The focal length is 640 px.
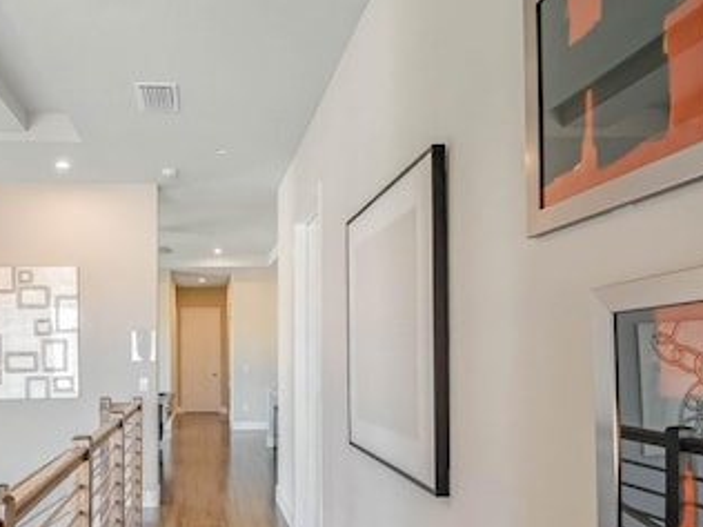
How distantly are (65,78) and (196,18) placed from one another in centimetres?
91

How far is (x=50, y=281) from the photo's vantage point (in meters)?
4.89

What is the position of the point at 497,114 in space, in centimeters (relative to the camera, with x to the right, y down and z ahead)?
(30, -32, 160)

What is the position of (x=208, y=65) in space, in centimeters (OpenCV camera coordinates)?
(-71, -93, 312)

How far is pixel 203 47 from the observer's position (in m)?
2.95

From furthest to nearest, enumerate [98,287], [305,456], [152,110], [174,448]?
1. [174,448]
2. [98,287]
3. [305,456]
4. [152,110]

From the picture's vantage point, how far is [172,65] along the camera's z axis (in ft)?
10.1

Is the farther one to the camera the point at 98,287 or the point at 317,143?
the point at 98,287

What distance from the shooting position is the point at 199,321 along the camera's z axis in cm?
1247

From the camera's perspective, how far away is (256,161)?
4648 millimetres

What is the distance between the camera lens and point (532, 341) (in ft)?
4.56

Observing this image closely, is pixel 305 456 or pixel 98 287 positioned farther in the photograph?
pixel 98 287

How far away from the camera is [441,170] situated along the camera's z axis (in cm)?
187

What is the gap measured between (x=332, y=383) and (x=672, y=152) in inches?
93.6

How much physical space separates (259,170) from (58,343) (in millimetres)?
2136

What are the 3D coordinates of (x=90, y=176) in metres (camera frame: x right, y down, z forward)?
(-2.05, -0.68, 4.80)

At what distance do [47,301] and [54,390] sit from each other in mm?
739

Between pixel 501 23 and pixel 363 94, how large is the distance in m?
1.17

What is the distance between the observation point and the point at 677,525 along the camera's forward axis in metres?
0.98

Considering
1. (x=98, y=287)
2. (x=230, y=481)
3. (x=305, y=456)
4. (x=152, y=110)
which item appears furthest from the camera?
(x=230, y=481)

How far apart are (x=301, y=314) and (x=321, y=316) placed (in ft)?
2.78

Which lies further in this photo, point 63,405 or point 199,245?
point 199,245

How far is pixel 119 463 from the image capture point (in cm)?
329
